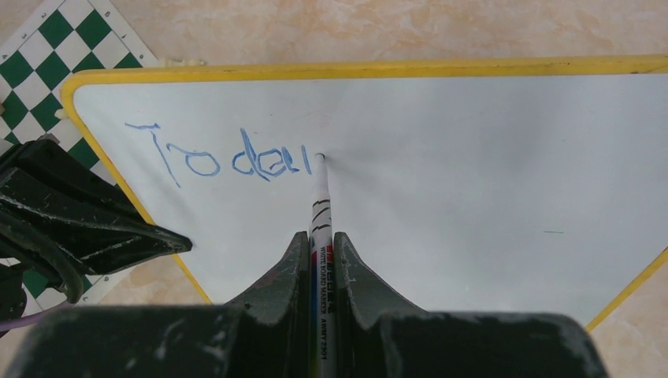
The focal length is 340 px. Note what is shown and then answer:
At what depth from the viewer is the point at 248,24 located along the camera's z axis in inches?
15.48

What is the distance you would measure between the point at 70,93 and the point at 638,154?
0.284 metres

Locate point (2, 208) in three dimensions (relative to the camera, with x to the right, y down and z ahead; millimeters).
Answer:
(-207, 10, 210)

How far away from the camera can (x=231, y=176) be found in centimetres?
20.6

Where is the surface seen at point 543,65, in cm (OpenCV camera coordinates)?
(8.4, -5.0, 13.5)

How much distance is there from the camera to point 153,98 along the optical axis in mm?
172

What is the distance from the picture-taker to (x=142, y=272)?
40.4 cm

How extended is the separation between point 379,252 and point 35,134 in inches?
18.37

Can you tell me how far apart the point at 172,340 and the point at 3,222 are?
0.842 feet

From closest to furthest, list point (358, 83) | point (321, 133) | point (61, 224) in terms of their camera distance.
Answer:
point (358, 83)
point (321, 133)
point (61, 224)

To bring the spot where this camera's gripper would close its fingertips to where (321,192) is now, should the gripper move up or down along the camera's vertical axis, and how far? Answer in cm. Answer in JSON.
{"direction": "up", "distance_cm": 2.0}

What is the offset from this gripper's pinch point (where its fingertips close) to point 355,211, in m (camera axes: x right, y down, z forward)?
(0.017, -0.008, 0.065)

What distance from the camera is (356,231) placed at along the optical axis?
0.228 m

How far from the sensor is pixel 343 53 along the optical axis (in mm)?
377

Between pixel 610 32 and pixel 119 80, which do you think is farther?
pixel 610 32

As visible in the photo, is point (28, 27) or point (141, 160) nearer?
point (141, 160)

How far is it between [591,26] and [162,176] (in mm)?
422

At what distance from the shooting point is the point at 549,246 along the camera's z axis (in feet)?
0.700

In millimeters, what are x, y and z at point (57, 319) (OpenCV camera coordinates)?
(-28, 13, 33)

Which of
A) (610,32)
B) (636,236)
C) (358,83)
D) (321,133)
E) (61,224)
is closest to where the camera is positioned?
(358,83)

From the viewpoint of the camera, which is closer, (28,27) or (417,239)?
(417,239)

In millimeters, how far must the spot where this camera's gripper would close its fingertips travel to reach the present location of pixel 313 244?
27

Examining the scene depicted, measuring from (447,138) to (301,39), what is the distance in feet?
0.913

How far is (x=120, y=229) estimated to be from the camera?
0.246 m

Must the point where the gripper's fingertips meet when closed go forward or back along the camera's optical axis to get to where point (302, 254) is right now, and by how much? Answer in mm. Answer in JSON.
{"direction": "back", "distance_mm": 41}

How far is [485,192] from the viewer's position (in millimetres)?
188

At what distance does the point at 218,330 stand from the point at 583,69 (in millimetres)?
162
